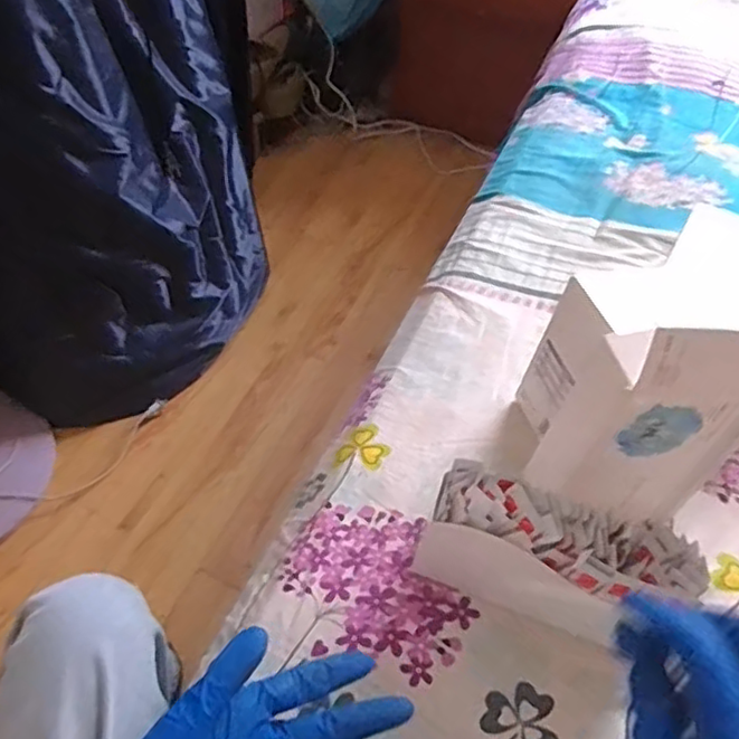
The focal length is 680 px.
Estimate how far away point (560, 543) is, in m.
0.43
